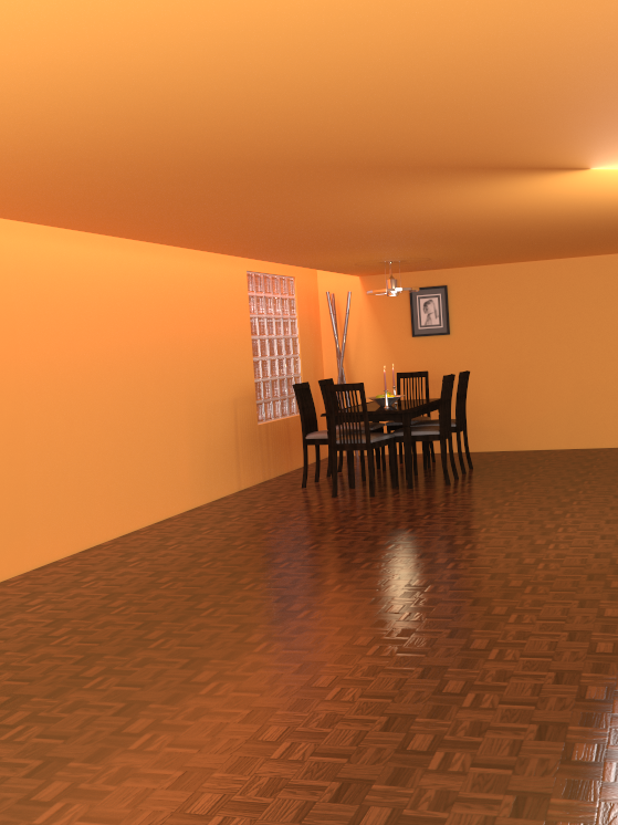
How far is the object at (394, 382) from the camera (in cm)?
791.9
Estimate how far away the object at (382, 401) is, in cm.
766.1
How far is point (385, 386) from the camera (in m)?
7.356
